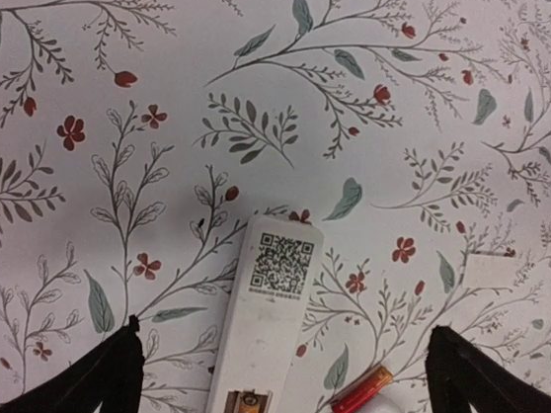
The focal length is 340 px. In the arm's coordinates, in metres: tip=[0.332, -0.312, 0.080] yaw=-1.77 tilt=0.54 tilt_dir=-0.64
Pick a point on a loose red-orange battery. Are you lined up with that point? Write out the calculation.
Loose red-orange battery: pixel (361, 393)
Where the gripper would land: (255, 295)
Error right in the image ≈ 0.065 m
Error up in the image ≈ -0.077 m
Image right, in the arm's axes = (cos(yaw), sin(yaw)) = (cos(-1.77), sin(-1.77)) = (-0.198, -0.980)
Image up, in the arm's axes = (-sin(yaw), cos(yaw)) = (0.980, -0.198)
Move = error right × image right + error up × image up = 0.065 × (-0.198, -0.980) + (-0.077) × (0.980, -0.198) = (-0.088, -0.048) m
New position = tip + move = (0.332, -0.312) + (-0.088, -0.048) = (0.244, -0.360) m
Length of the move = √((-0.088)² + (-0.048)²) = 0.100 m
Lined up (within 0.02 m)? 0.100 ≥ 0.02, so no
